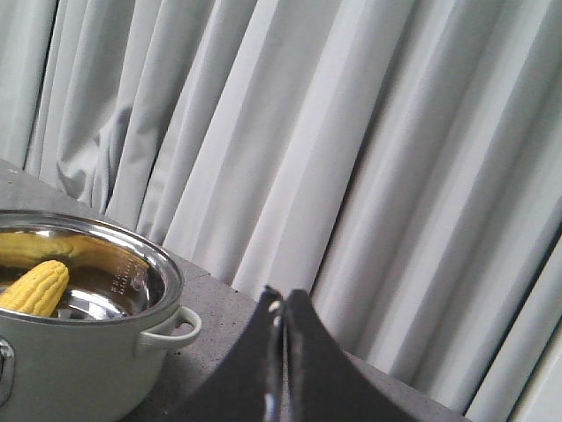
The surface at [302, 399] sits 6.9 centimetres from the camera.
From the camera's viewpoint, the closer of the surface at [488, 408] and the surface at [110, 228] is the surface at [110, 228].
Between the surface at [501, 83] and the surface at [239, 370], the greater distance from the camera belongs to the surface at [501, 83].
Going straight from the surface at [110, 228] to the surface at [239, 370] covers 51.9 centimetres.
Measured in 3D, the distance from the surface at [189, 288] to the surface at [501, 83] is 60.3 centimetres.
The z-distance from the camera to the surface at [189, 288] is 76.6 centimetres.
